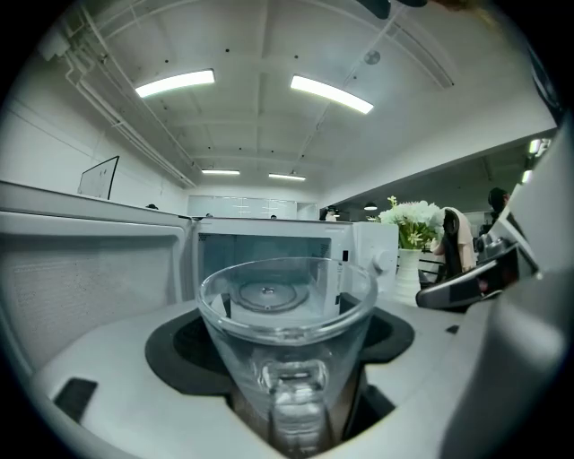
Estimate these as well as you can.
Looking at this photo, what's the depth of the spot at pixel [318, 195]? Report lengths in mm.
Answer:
I'd estimate 5701 millimeters.
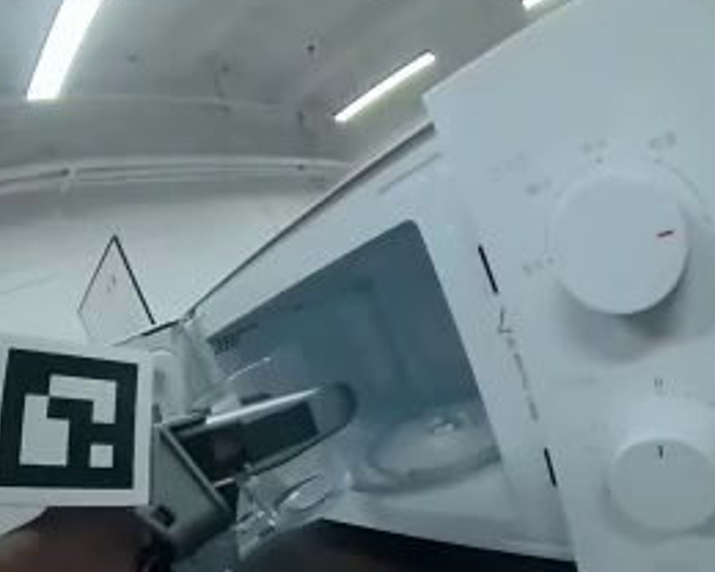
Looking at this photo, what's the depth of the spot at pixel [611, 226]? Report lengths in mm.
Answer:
I'd estimate 105 millimeters.
